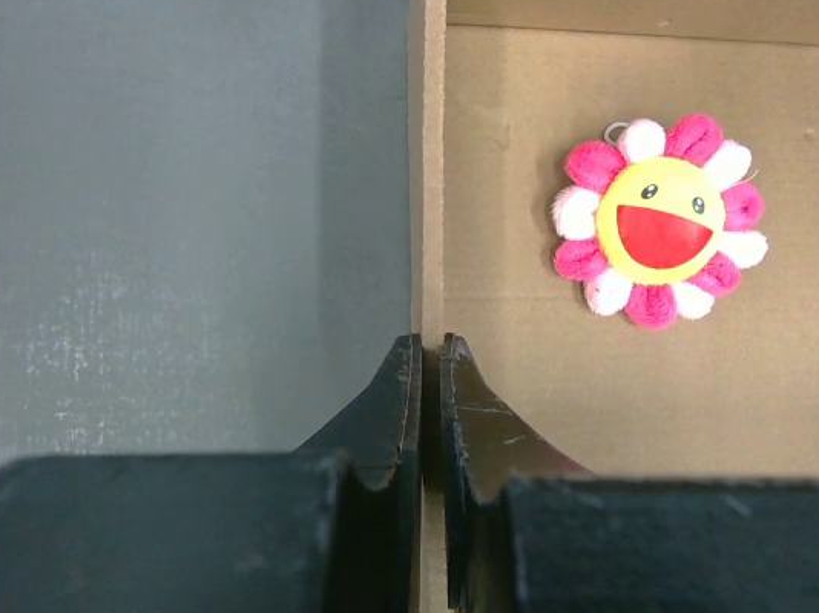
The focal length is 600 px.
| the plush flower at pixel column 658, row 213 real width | 7 cm |
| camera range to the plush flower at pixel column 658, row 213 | 18 cm |
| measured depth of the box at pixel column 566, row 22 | 19 cm |
